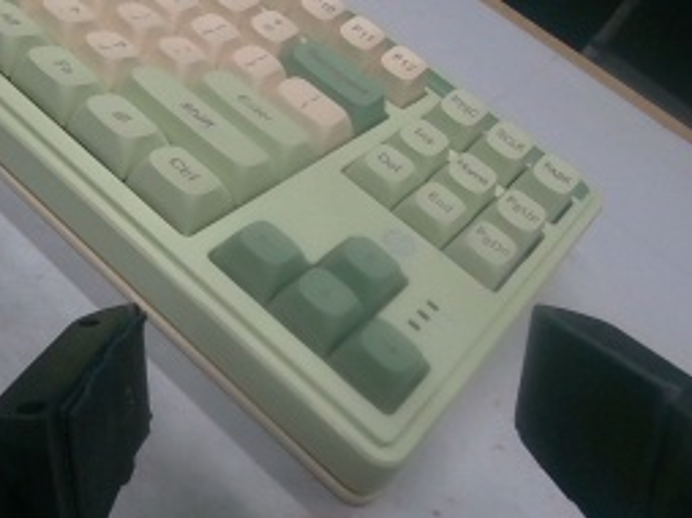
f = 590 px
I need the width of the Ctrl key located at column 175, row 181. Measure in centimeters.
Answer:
2.3 centimeters
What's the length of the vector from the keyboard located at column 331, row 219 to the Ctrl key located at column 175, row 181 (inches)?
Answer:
1.7 inches
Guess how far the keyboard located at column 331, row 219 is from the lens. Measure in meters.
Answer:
0.164 meters
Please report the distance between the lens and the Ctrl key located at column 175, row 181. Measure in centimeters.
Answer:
14.6 centimeters
